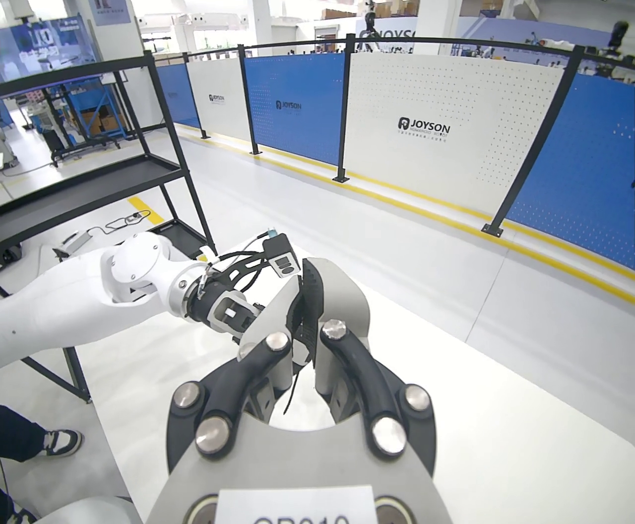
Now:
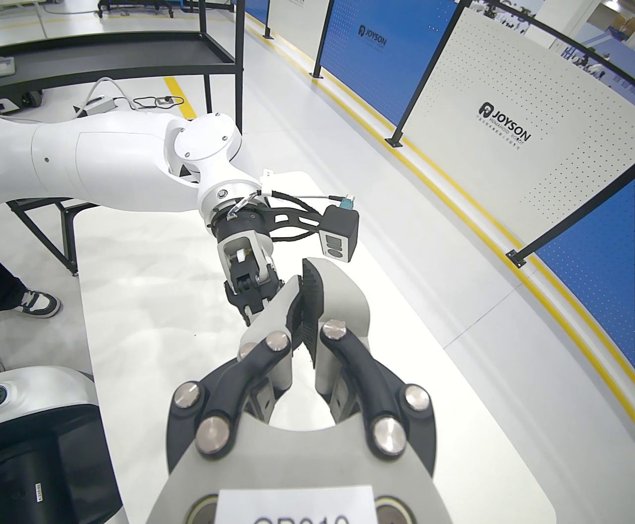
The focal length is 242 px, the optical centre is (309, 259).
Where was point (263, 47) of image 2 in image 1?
[204, 146]
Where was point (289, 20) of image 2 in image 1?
[219, 117]
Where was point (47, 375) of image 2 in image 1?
[84, 508]
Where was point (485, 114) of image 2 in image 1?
[404, 127]
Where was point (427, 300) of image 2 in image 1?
[431, 300]
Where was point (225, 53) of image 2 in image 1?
[170, 163]
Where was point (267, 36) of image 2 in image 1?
[204, 137]
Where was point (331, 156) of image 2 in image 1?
[293, 210]
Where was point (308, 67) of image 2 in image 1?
[247, 148]
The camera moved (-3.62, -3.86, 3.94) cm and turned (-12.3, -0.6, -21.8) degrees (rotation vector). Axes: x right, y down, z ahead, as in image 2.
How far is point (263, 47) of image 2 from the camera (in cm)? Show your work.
Same point in image 1: (204, 146)
Lens distortion: too large to triangulate
Estimated depth ≈ 258.6 cm
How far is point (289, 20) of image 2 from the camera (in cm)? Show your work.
Same point in image 1: (219, 117)
Lens distortion: too large to triangulate
Estimated depth ≈ 226.9 cm
